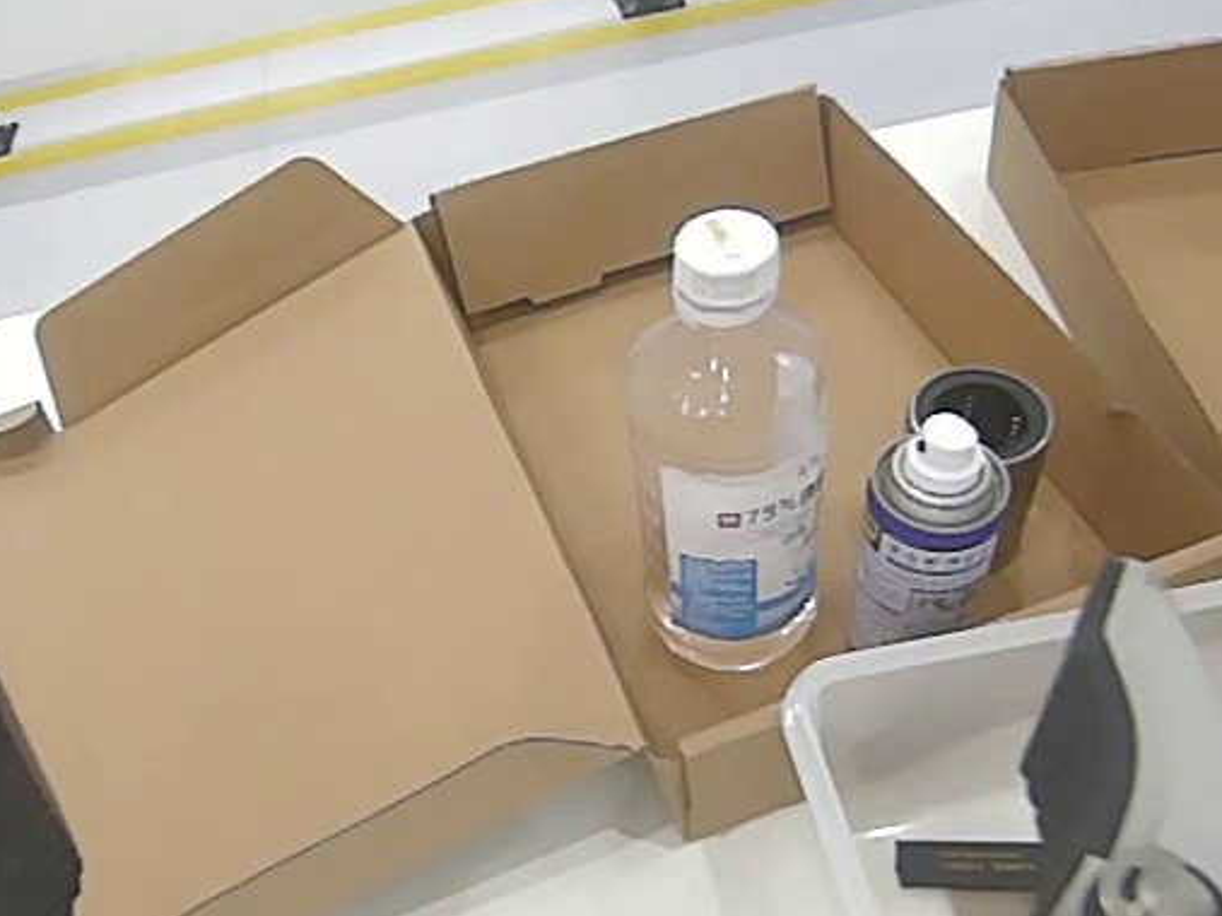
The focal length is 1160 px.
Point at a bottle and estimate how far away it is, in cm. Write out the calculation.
Position in the image: (726, 386)
Edge pixels: (635, 439), (825, 439)
Size in pixels = 825 - 635 = 190 px
Real size ~ 6.0 cm
Distance from the camera = focal length * real size / size in pixels = 1160 * 6.0 / 190 = 36.6 cm
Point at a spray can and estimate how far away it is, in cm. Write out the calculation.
Position in the image: (941, 492)
Edge pixels: (865, 524), (997, 540)
Size in pixels = sqrt((997 - 865)**2 + (540 - 524)**2) = 133 px
Real size ~ 4.1 cm
Distance from the camera = focal length * real size / size in pixels = 1160 * 4.1 / 133 = 35.8 cm
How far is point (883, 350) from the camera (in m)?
0.544
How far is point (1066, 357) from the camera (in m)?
0.449
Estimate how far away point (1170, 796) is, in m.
0.090
